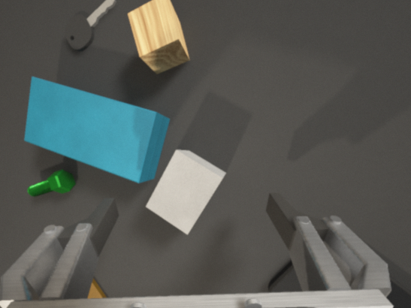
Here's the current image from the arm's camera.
### Left/right offset of the bolt at pixel column 55, row 183 with respect to the end effector? Round it.
Left 12 centimeters

### The gripper should point straight at the key at pixel column 85, row 26. How far must it move in each in-plane direction? Round it.
Left 9 centimeters, up 11 centimeters

### How far ahead of your fingertips is the bolt at pixel column 55, row 183, counting only the way the gripper faces? Round it.
5 centimeters

### Given the gripper's current pointing direction, how far ahead of the fingertips is the key at pixel column 85, row 26? Round it.
11 centimeters

